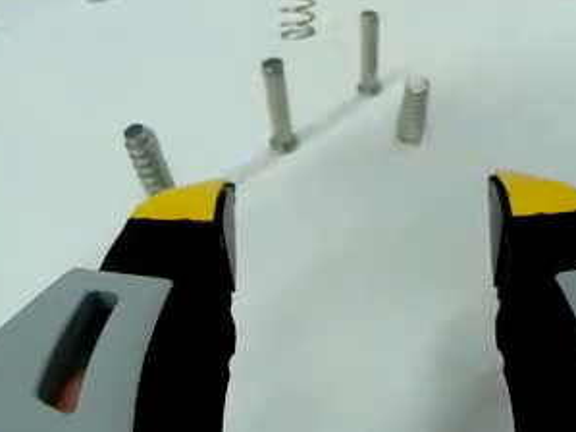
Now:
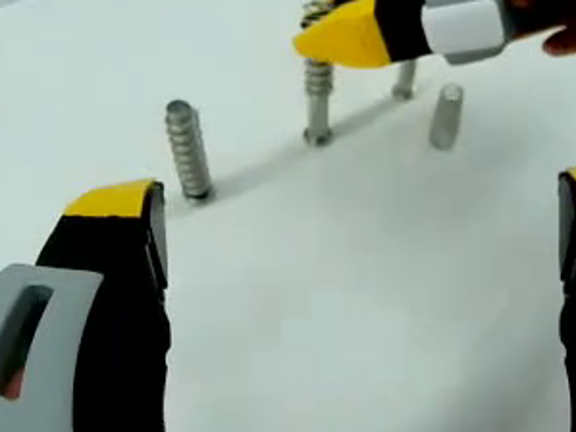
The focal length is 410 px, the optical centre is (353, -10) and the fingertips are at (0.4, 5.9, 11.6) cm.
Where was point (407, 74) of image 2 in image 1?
[369, 70]
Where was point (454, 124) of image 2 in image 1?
[421, 117]
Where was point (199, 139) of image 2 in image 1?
[161, 160]
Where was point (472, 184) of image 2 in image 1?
[444, 176]
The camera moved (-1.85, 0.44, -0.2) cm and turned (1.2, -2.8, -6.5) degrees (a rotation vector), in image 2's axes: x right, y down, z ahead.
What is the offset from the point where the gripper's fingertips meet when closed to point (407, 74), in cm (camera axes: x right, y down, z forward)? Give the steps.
In image 1: (369, 70)
Lens distortion: small
Corrected for the turn = (369, 70) rotated by (-1.2, 2.8, 6.5) degrees = (379, 82)
Shift in x = 379 − 407 = -28 px
Pixels from centre = 379 − 353 = 26 px
Depth = (focal length × move right − pixels from centre × move ahead) / shift = (410 × (-1.85) − 26 × (-0.2)) / (-28) = (-758.5 − (-5.2)) / (-28) = -753.3 / (-28) = 26.9 cm
Right of the camera = (x − centre x) × depth / focal length = (407 − 353) × 26.9 / 410 = 3.5 cm
Down from the camera = (y − centre y) × depth / focal length = (74 − (-10)) × 26.9 / 410 = 5.5 cm
Offset = (right, down, depth) − fingertips = (3.5, 5.5, 26.9) − (0.4, 5.9, 11.6) = (3.1, -0.4, 15.3) cm
If I closed now, would that point be between the fingertips? no
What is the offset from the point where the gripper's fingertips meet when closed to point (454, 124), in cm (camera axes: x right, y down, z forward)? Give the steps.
In image 1: (421, 117)
Lens distortion: too large to triangulate
Depth by eye ≈ 23.7 cm
Right of the camera ≈ 6.2 cm
Down from the camera ≈ 8.2 cm
Offset = (right, down, depth) − fingertips = (6.2, 8.2, 23.7) − (0.4, 5.9, 11.6) = (5.8, 2.3, 12.1) cm
If I closed now, would that point be between the fingertips? no
